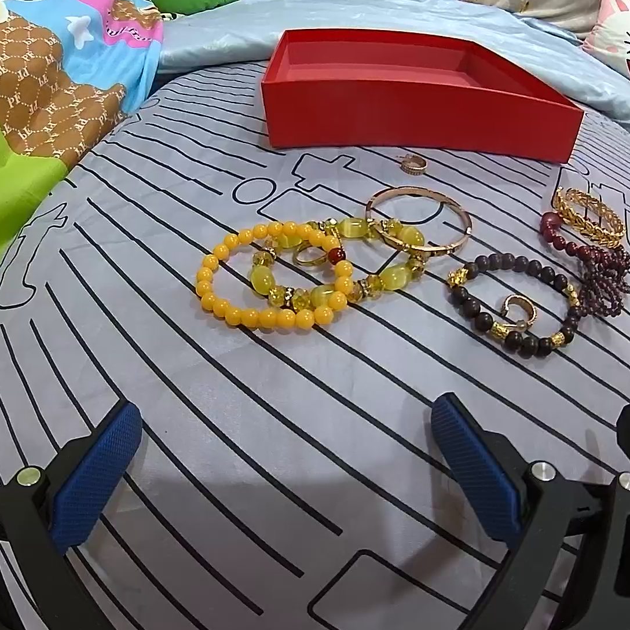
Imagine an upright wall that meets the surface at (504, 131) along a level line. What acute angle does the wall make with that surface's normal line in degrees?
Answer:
88
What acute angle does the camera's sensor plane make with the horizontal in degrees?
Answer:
35
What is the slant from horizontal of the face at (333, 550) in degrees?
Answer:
0
